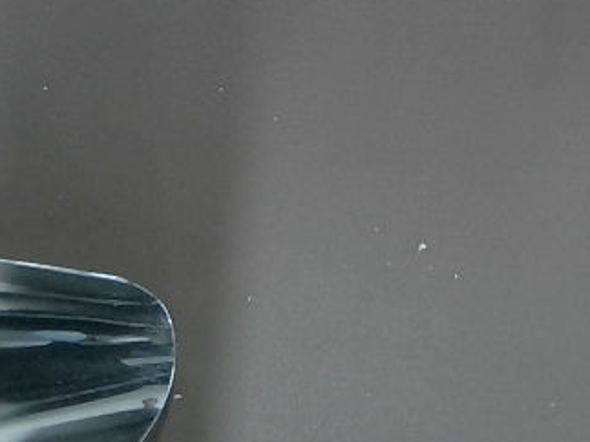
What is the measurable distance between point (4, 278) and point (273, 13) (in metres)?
0.144

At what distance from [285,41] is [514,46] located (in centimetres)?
8.8

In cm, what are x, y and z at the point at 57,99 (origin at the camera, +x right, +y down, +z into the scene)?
(-9.4, -4.8, 33.4)

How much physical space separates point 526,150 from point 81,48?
17.9 centimetres

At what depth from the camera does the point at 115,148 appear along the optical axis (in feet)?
1.100

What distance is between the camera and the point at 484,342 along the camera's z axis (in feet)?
1.102

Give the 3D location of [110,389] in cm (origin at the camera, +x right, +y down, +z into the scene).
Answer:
(-7.2, 6.6, 34.1)

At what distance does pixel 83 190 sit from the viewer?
0.339 m

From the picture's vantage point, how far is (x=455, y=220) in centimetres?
33.0

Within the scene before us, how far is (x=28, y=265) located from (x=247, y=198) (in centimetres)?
8.6

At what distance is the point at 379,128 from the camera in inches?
12.87

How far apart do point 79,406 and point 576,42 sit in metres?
0.238

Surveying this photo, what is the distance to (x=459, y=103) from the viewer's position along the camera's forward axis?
32.3cm

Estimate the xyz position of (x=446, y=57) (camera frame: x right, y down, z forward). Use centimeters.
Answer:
(5.9, -6.3, 32.1)

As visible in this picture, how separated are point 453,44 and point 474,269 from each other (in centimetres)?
8.8

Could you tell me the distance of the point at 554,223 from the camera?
1.075ft

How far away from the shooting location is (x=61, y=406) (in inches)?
13.30

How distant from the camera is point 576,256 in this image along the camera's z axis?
0.329m
